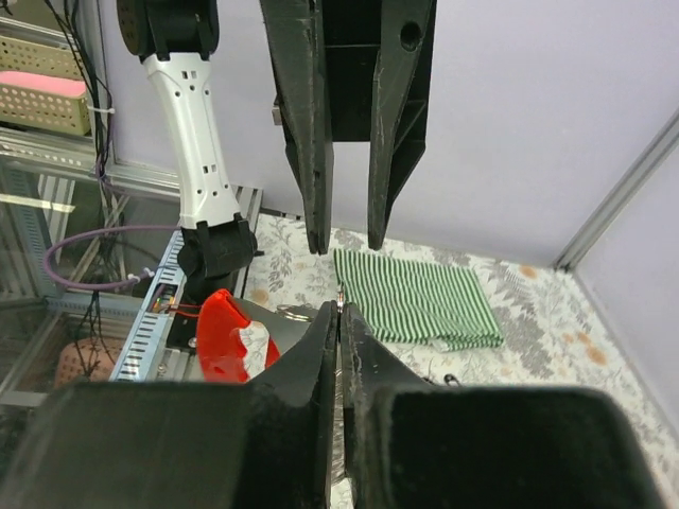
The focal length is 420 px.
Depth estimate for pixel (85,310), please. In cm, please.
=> 55.2 centimeters
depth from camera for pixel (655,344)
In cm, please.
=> 74.6 centimeters
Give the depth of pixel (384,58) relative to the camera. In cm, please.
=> 15.5 centimeters
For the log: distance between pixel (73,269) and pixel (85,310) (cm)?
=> 7.9 centimeters
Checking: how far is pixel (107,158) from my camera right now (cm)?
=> 76.2 centimeters
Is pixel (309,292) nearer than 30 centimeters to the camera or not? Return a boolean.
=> False
